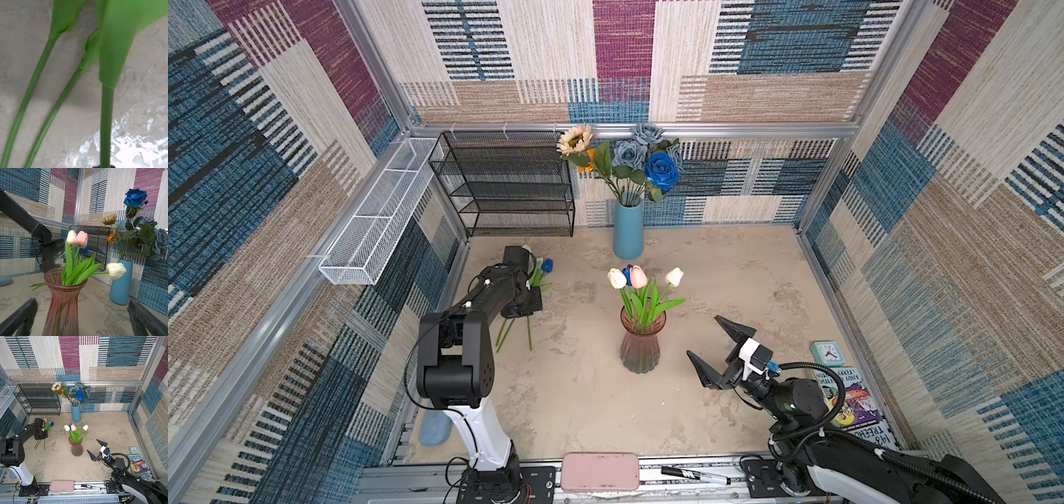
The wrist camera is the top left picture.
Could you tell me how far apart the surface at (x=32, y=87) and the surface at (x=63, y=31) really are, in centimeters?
roughly 4.7 centimeters
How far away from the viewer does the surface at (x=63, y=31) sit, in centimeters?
It's roughly 12.4 centimeters from the lens.
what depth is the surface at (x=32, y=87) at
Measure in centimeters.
Depth: 13.6 centimeters.
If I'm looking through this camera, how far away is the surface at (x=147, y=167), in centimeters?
Its depth is about 13.4 centimeters.
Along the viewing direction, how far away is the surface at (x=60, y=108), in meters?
It's 0.136 meters away.
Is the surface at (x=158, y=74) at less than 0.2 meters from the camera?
Yes.
